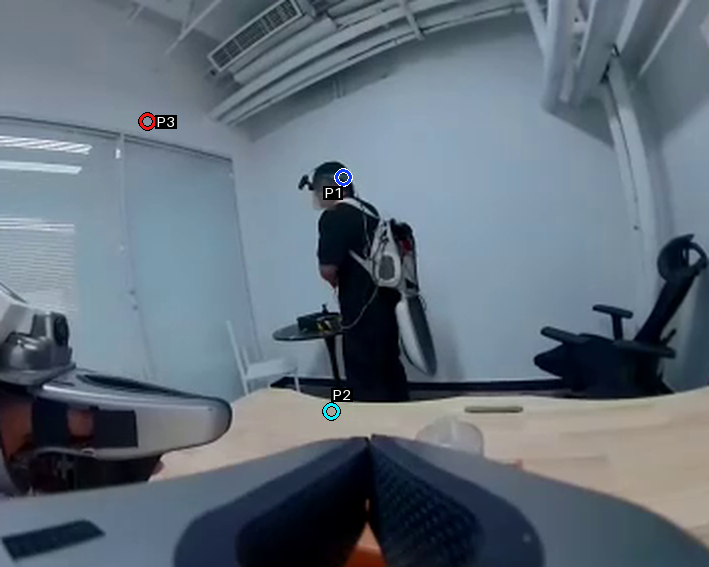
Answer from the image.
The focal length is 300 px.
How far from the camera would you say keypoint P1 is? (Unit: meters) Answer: approximately 1.51 m
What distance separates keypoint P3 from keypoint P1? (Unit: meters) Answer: approximately 1.81 m
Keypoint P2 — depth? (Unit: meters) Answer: approximately 0.68 m
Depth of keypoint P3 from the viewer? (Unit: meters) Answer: approximately 1.98 m
